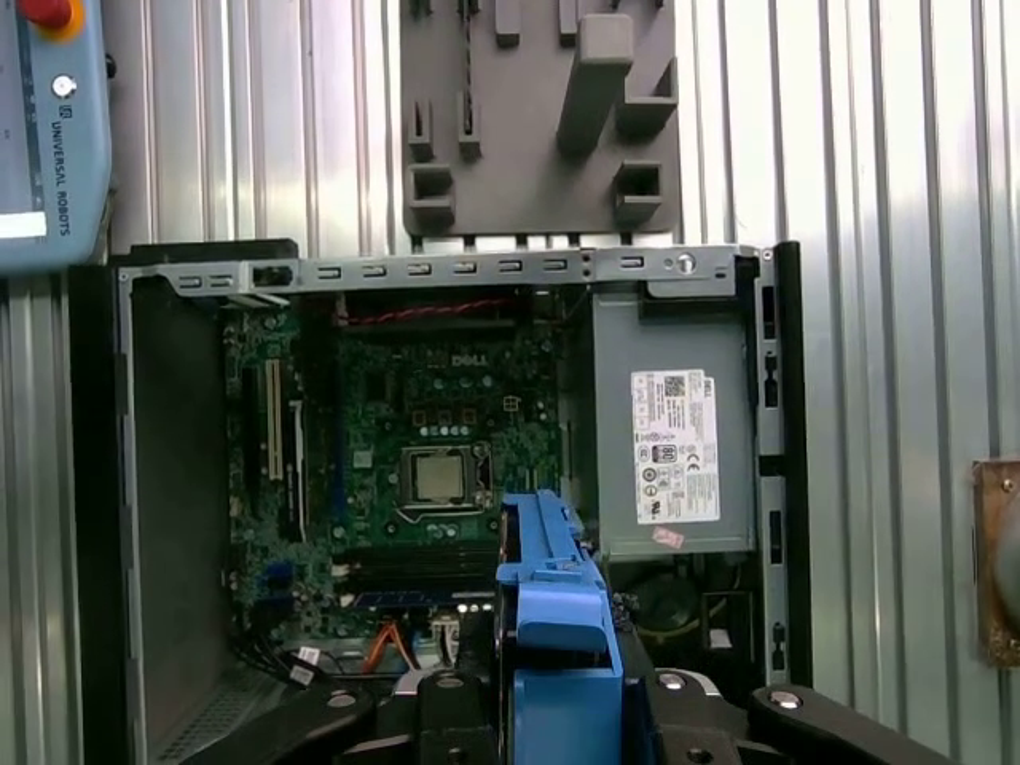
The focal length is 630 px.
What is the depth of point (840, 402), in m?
0.479
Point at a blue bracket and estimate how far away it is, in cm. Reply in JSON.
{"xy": [568, 710], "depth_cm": 11.7}
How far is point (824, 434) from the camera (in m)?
0.479
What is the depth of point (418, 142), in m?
0.449
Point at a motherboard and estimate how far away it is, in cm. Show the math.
Pixel: (380, 439)
Opposite edges: (229, 474), (561, 467)
Span in the image = √((561 - 229)² + (474 - 467)²) = 332 px
True span ≈ 24.2 cm
Distance from the camera = focal length × true span / span in the image = 630 × 24.2 / 332 = 45.9 cm
